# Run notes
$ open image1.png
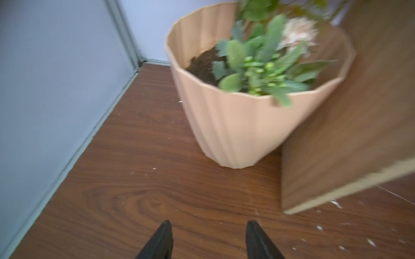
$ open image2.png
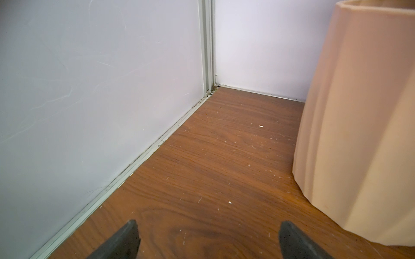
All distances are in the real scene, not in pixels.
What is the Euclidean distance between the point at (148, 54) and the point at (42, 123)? 18.8cm
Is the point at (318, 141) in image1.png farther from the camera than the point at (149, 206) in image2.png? no
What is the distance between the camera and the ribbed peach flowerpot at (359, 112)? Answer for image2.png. 11.6cm
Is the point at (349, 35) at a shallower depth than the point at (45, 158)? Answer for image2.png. yes
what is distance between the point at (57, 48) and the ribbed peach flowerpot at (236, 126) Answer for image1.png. 39.4cm
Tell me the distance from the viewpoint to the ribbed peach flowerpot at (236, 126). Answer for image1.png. 15.7cm
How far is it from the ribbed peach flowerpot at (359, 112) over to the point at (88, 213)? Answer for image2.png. 34.5cm
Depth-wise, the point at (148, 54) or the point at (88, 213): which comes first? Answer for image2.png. the point at (88, 213)
